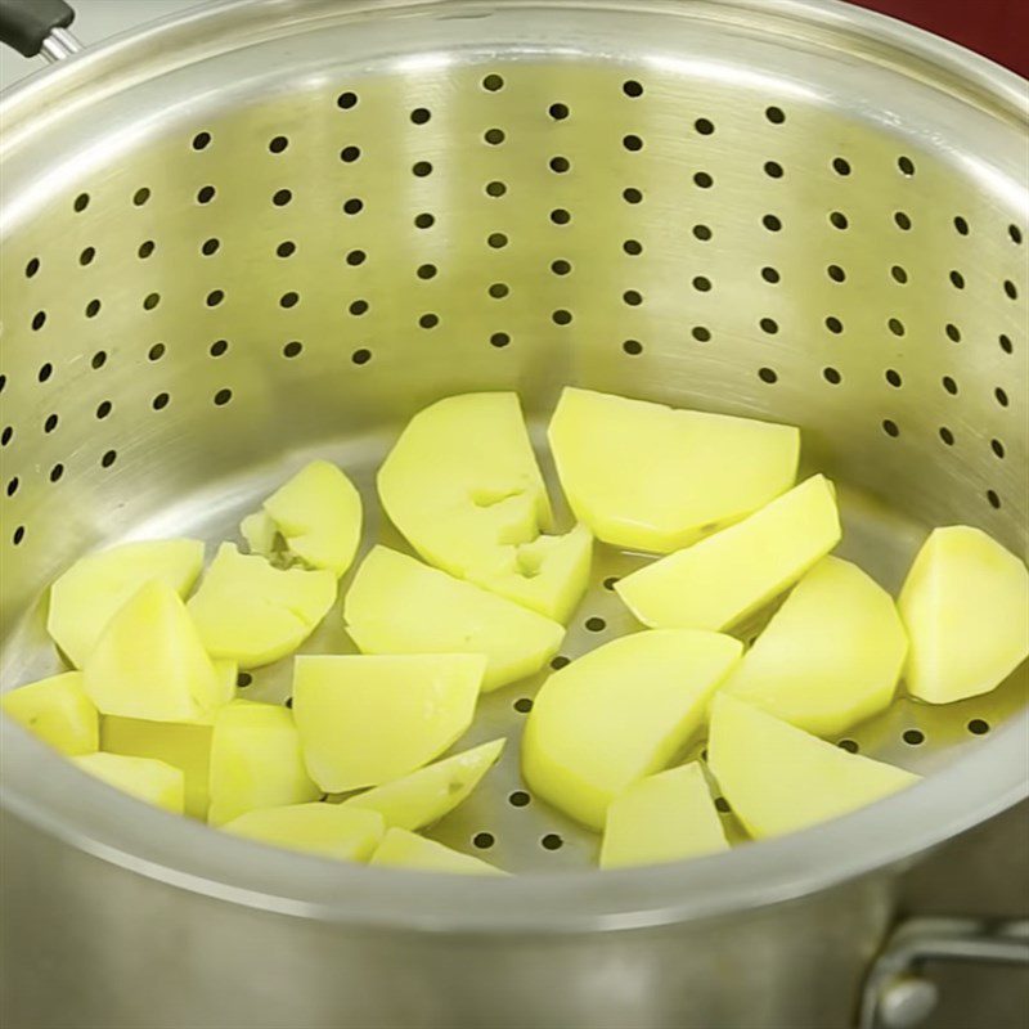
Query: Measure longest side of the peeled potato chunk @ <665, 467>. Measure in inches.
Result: Roughly 2 inches
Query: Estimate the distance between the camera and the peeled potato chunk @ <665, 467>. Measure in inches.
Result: Roughly 27 inches
